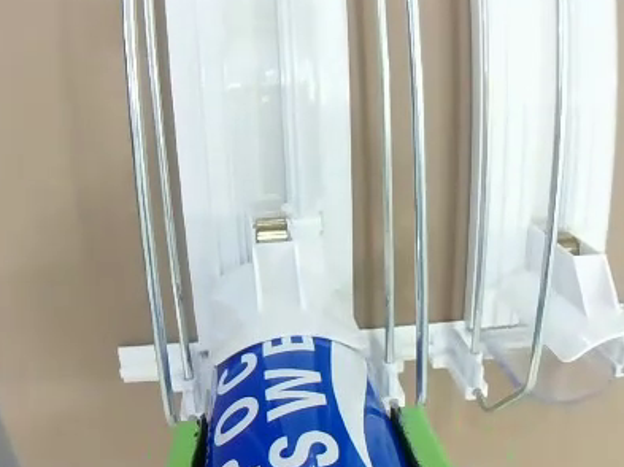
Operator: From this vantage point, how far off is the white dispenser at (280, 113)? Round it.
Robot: 21 centimeters.
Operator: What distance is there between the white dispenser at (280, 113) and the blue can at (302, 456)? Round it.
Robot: 14 centimeters.
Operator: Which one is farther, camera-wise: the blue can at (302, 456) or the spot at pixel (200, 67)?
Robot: The spot at pixel (200, 67).
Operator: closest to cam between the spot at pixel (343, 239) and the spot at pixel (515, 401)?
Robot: The spot at pixel (343, 239).
